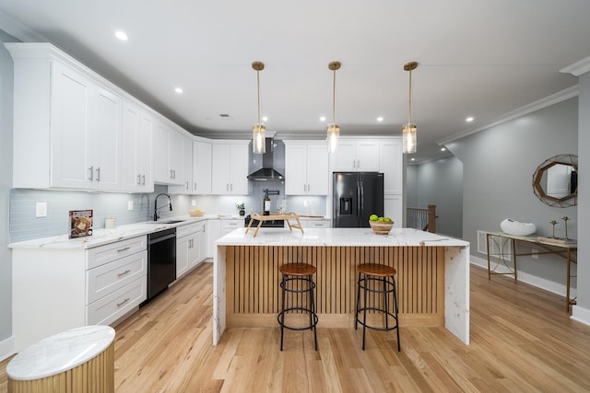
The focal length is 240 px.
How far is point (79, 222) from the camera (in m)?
2.336
